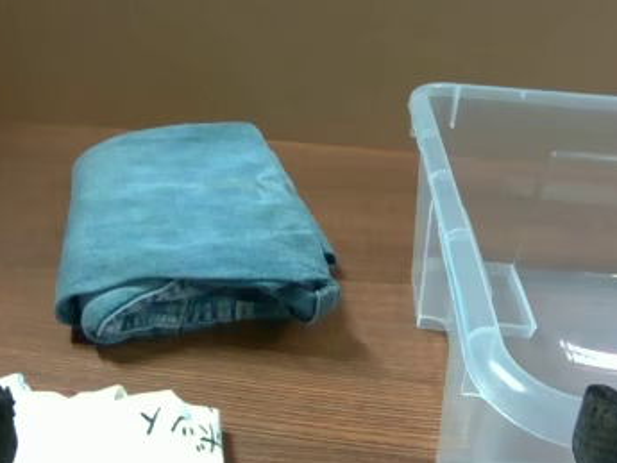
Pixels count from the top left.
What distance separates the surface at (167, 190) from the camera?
42.0 cm
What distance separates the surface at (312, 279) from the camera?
33.4 cm
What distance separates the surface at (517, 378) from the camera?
16.1 cm
